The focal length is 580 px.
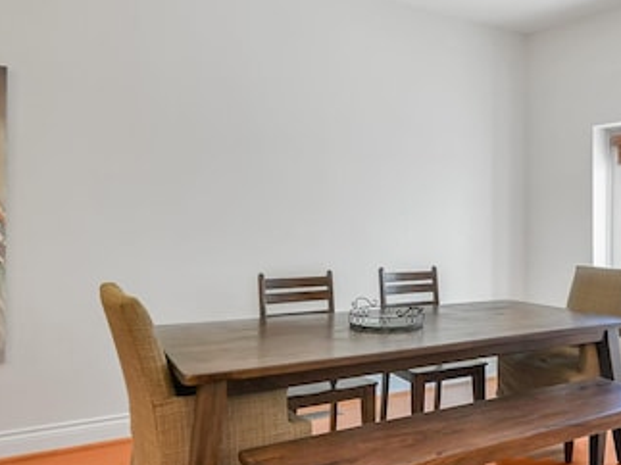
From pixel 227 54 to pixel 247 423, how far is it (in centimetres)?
240

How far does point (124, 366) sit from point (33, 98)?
1818 mm

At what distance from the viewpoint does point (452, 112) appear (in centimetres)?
446

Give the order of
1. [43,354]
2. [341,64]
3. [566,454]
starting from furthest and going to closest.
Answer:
1. [341,64]
2. [43,354]
3. [566,454]

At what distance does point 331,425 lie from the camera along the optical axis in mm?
3164

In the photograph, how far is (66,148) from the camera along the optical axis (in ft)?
11.2

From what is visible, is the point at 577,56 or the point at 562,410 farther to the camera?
the point at 577,56

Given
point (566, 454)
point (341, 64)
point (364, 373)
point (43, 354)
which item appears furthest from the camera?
point (341, 64)

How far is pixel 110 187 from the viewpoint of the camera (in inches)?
137

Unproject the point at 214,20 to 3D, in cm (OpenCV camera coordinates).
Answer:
(-56, -132, 369)

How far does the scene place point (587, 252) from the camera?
4246mm

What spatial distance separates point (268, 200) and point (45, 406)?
1654mm

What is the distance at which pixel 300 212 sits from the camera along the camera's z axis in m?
3.93

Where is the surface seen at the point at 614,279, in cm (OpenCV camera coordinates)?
(180, 28, 316)

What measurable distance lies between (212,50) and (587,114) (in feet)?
9.29

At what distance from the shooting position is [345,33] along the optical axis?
4032 mm

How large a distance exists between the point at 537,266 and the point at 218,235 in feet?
8.79

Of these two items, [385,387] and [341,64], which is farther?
[341,64]

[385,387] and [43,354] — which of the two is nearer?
[385,387]

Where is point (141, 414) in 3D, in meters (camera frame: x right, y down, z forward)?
(-0.57, 0.64, 2.20)

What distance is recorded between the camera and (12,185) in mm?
3313

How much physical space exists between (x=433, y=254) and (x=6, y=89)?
9.46 feet

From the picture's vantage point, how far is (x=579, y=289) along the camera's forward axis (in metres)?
3.36
